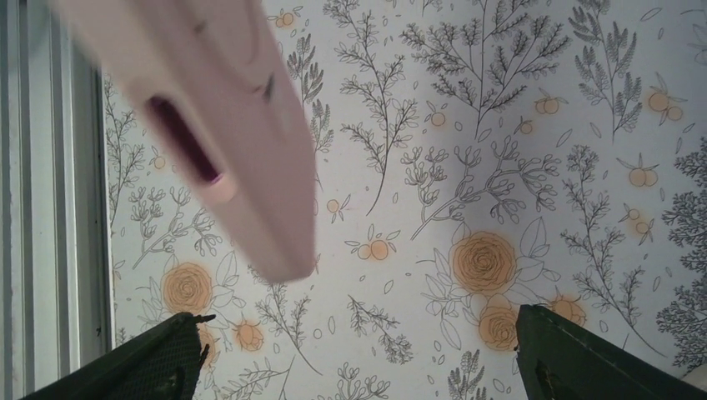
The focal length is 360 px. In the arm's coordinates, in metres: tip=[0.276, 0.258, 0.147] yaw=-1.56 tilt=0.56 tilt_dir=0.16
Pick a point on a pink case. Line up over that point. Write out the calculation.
Pink case: at (188, 53)
Spot straight below the gripper: (385, 279)
Error right in the picture ≈ -0.022 m
Error up in the picture ≈ 0.054 m
Picture right, in the arm's axes = (cos(yaw), sin(yaw)) = (cos(-1.56), sin(-1.56)) = (0.011, -1.000)
Picture up, in the arm's axes = (-sin(yaw), cos(yaw)) = (1.000, 0.011)
Move = error right × picture right + error up × picture up = -0.022 × (0.011, -1.000) + 0.054 × (1.000, 0.011) = (0.054, 0.023) m
New position = tip + move = (0.276, 0.258) + (0.054, 0.023) = (0.330, 0.281) m
Length of the move = √(0.054² + 0.023²) = 0.059 m
Already lined up (within 0.02 m)? 0.059 ≥ 0.02, so no
